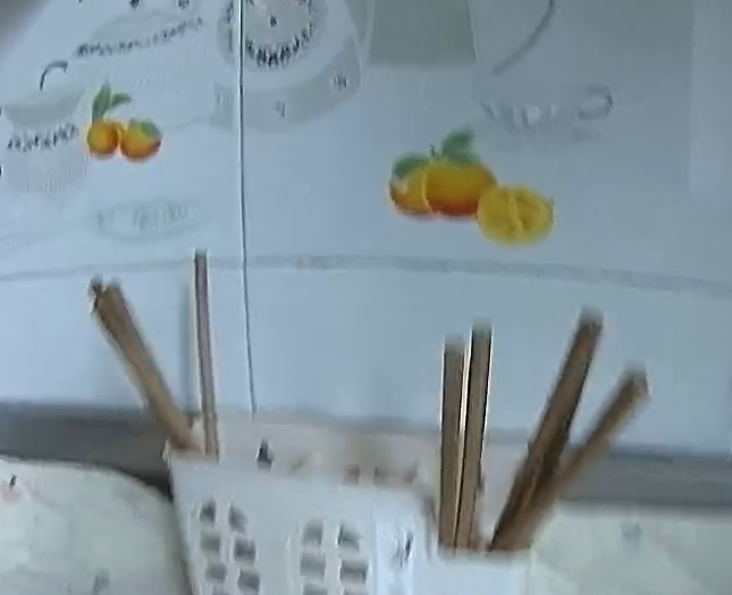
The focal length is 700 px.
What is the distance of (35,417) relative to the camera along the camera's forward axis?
523 millimetres

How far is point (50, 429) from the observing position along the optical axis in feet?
1.698

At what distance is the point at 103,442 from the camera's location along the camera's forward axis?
1.649ft

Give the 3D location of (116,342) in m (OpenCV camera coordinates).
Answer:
(-0.119, 0.017, 0.321)

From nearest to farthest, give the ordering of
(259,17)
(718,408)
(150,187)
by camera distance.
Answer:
(718,408) → (259,17) → (150,187)

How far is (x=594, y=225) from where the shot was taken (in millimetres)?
406

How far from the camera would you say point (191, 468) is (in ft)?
1.137

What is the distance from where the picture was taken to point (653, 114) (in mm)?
384

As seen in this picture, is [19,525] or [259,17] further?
[19,525]

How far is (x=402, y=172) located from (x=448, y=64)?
7.4 centimetres

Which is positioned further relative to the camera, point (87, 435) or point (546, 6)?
point (87, 435)

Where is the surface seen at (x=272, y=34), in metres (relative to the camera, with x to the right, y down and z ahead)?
(-0.061, -0.176, 0.436)

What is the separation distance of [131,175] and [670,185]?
14.00 inches

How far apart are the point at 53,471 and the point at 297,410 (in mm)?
210

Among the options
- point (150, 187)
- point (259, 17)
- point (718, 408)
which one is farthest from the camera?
point (150, 187)

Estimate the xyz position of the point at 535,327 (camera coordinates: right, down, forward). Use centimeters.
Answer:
(10.4, 1.7, 42.7)

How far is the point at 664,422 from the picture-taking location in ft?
1.353

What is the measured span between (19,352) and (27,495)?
0.119 metres

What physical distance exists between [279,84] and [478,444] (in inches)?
11.15

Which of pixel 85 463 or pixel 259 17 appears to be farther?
pixel 85 463

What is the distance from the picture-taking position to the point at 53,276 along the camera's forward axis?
1.689 ft

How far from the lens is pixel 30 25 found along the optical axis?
18.91 inches

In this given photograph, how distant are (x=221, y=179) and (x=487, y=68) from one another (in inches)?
7.28
